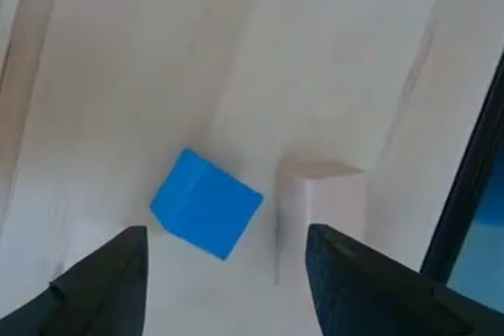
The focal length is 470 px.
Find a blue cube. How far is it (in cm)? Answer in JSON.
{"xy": [206, 204], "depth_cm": 17.6}
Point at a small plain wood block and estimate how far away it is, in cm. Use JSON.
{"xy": [317, 199], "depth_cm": 21.4}
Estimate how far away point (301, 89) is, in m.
0.215
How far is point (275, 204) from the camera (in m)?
0.224
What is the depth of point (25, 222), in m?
0.192
